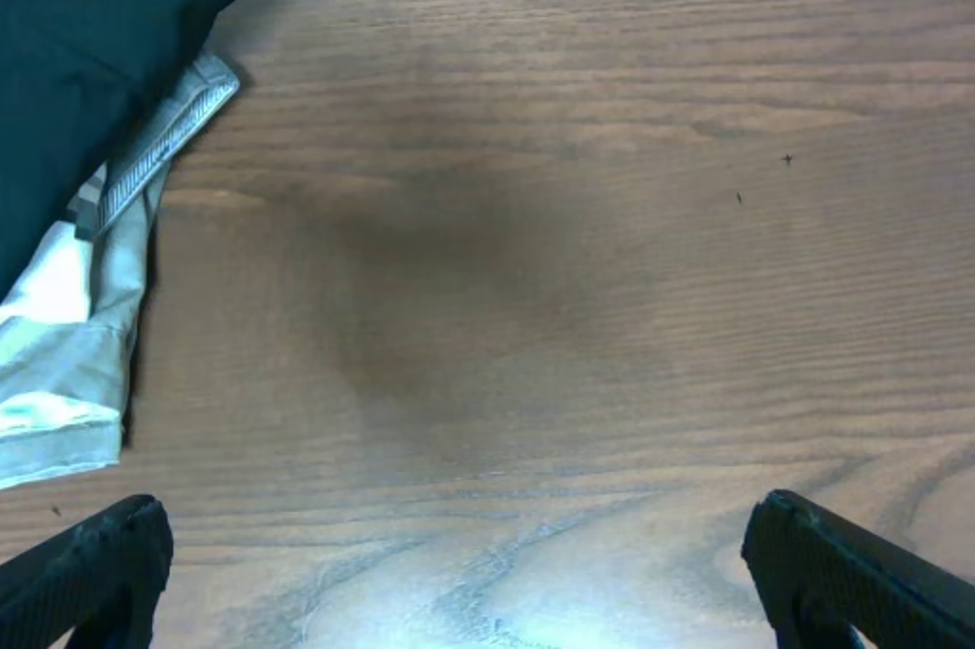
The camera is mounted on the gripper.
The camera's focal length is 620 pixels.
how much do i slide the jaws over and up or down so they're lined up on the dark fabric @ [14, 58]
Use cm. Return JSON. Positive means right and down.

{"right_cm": -17.7, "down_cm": -5.4}

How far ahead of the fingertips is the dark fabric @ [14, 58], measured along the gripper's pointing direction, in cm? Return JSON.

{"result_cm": 19.0}

